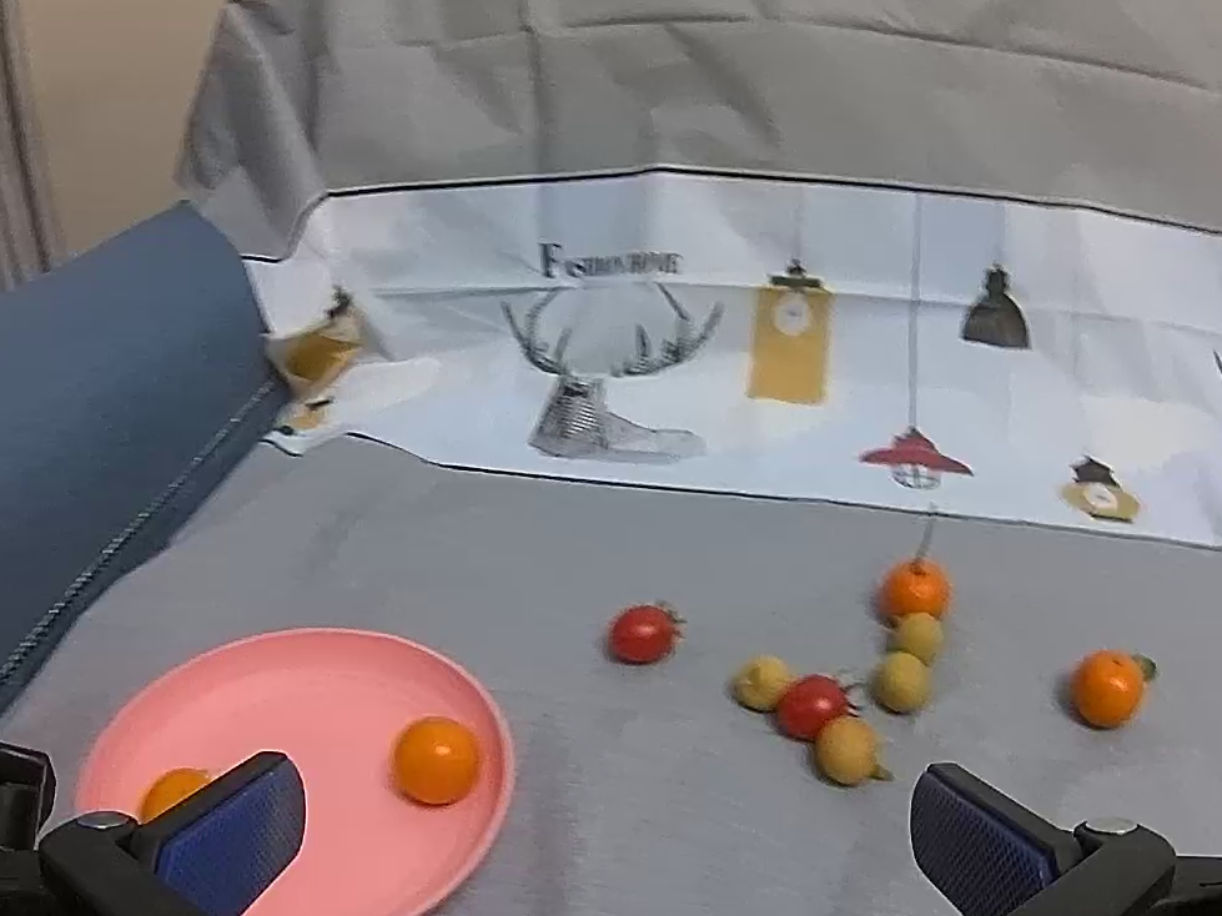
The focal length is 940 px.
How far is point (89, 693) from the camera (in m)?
0.422
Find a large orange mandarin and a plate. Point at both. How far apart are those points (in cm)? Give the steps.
Large orange mandarin: pixel (433, 766), depth ≈ 38.4 cm
Plate: pixel (330, 699), depth ≈ 44.2 cm
Gap in the image plane ≈ 6.6 cm
Depth gap = 44.2 - 38.4 = 5.8 cm
Distance = √(gap in the image plane² + depth gap²) = √(6.6² + 5.8²) = 8.8 cm
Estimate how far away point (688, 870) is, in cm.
36.7
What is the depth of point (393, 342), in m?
0.764
